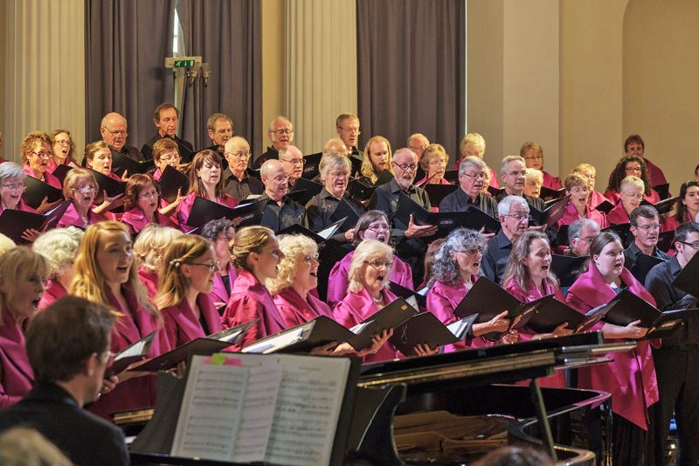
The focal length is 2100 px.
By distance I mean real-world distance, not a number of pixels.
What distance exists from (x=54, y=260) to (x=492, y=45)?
1308 cm

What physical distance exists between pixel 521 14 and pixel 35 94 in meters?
6.53

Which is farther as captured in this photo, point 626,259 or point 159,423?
point 626,259

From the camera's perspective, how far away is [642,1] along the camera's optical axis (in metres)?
22.5

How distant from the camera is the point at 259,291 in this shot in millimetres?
8389

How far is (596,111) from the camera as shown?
68.7 feet

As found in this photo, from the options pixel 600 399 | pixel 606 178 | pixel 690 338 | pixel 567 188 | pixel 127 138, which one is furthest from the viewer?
pixel 606 178

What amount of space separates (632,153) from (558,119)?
216cm

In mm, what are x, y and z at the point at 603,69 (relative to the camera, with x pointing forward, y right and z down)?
(21141, 2559, -1647)

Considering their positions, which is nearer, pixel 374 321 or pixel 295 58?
pixel 374 321

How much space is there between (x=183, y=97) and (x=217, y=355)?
12832 millimetres

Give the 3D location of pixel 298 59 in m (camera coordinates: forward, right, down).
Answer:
(18.09, -0.44, -1.49)

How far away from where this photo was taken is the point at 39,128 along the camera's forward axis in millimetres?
15195

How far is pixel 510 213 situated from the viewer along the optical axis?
1176 cm

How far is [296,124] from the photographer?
1786 centimetres

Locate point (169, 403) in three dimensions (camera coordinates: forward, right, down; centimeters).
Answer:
(515, -44, 42)

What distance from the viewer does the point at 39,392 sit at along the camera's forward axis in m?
4.24

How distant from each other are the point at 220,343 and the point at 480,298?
3.09 meters

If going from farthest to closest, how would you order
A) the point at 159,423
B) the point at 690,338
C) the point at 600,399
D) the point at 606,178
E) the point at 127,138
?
1. the point at 606,178
2. the point at 127,138
3. the point at 690,338
4. the point at 600,399
5. the point at 159,423

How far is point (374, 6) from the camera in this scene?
1997cm

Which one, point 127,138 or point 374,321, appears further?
point 127,138

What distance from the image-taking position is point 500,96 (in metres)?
20.0

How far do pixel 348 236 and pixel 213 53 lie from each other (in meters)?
7.34
